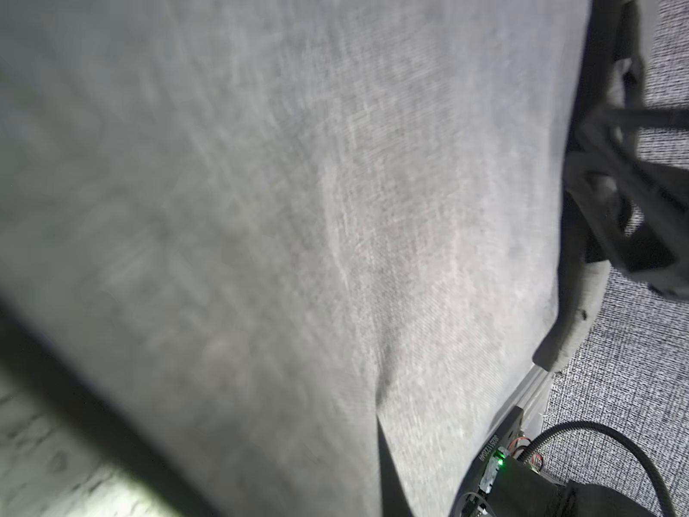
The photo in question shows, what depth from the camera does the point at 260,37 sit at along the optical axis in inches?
2.16

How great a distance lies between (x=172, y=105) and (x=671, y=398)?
68.9 cm

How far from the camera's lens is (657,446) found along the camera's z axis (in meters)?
0.46

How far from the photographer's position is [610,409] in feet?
1.63

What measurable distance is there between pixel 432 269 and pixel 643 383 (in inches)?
23.73

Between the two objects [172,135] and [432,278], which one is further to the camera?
[432,278]

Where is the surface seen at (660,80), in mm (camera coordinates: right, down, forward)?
(427, -226, 403)

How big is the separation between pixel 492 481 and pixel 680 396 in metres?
0.38

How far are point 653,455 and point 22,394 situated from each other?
0.74 metres

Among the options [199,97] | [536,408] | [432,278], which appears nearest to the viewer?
[199,97]

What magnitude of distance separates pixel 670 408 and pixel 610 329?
123 mm

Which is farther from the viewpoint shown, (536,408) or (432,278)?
(536,408)

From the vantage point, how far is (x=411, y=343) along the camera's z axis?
0.10 metres

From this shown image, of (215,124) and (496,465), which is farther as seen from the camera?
(496,465)

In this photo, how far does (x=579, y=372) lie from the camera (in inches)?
20.50

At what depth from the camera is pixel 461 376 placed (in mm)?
118

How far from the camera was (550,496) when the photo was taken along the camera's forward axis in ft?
0.85

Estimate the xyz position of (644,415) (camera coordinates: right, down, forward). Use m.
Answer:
(0.477, 0.234, 0.467)

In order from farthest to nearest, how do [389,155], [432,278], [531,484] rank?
[531,484]
[432,278]
[389,155]

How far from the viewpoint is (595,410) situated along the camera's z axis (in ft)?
1.68

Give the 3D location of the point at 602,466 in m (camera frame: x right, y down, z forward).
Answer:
(0.451, 0.342, 0.512)

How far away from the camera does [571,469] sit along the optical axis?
546 mm
